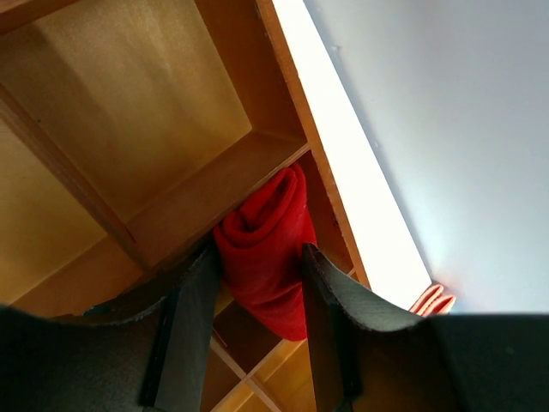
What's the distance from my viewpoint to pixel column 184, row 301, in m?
about 0.091 m
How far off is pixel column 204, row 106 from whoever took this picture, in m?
about 0.157 m
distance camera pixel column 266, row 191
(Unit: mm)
about 136 mm
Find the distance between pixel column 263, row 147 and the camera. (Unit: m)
about 0.158 m
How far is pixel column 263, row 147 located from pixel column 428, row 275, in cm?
about 28.7 cm
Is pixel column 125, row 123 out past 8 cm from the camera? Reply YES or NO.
YES
